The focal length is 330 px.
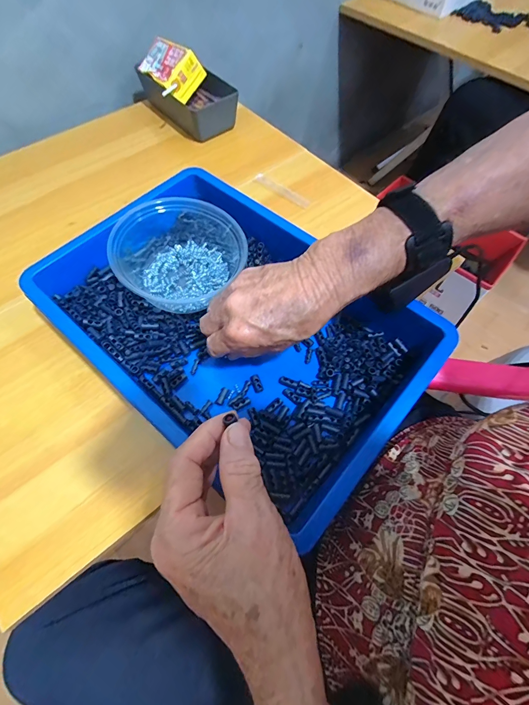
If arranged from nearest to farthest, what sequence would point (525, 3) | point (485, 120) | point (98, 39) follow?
point (98, 39), point (485, 120), point (525, 3)

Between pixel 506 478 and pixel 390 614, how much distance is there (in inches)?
4.92

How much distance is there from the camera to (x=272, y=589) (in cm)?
15.7

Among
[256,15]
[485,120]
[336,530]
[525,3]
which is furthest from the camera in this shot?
[525,3]

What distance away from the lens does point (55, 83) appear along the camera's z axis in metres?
0.525

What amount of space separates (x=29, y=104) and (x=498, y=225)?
680mm

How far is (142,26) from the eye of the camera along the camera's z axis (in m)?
0.539

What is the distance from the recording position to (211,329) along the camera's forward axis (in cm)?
29.6

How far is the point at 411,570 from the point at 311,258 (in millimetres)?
243

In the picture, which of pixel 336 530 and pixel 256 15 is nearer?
pixel 336 530

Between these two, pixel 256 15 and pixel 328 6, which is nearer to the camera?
pixel 256 15

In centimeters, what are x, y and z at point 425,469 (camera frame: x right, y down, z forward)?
(14.1, 10.3, 29.0)

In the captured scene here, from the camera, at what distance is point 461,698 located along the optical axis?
0.570ft

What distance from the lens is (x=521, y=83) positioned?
2.113ft

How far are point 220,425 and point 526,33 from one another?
3.492ft

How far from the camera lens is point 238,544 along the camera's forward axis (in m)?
0.162

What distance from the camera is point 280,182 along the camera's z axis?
494mm

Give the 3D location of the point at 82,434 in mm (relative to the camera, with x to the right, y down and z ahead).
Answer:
(-177, 80, 322)

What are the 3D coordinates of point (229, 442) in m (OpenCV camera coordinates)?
(-0.021, 0.054, 0.198)

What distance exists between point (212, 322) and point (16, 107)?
0.542 m

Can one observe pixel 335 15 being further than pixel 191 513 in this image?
Yes

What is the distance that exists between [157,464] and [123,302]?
7.04 inches

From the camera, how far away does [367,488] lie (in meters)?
0.296
